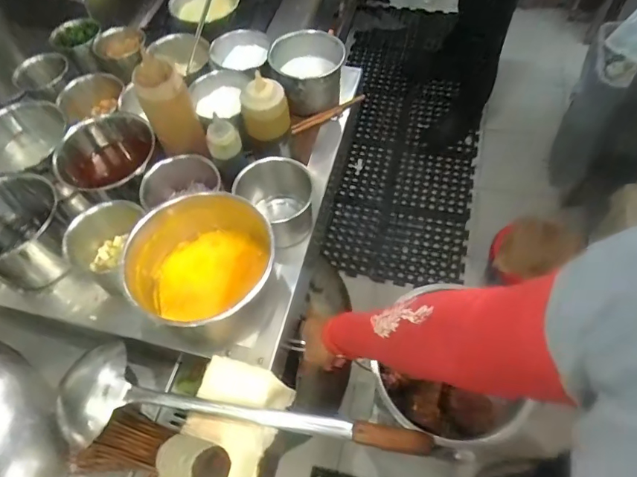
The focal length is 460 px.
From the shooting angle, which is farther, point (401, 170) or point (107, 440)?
point (401, 170)

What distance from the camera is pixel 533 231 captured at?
4.228 ft

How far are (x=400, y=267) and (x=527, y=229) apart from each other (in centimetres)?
43.6

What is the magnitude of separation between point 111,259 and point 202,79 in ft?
1.101

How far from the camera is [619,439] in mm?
222

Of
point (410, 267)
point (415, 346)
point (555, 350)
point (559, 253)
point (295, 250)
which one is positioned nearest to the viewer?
point (555, 350)

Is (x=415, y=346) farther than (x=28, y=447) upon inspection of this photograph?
No

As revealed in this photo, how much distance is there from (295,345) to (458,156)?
52.98 inches

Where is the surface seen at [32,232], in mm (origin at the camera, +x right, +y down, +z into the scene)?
(-469, -10, 752)

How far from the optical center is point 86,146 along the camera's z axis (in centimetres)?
72.5

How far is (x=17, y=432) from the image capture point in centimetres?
58.8

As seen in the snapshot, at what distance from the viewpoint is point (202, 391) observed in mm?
603

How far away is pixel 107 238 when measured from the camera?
0.731 metres

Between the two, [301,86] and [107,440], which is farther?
[301,86]

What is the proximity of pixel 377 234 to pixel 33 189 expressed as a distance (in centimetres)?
114.9

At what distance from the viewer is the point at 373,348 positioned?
23.18 inches

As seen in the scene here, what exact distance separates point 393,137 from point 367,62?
592 mm

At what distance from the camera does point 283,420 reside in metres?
0.564

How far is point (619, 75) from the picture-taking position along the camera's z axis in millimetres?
1497

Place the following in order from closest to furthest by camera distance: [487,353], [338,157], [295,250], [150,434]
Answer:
[487,353] < [150,434] < [295,250] < [338,157]

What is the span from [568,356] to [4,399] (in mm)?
704

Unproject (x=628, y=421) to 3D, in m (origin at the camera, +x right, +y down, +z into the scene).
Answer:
(0.148, 0.088, 0.219)

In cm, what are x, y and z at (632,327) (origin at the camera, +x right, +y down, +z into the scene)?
(15.4, 4.4, 22.5)
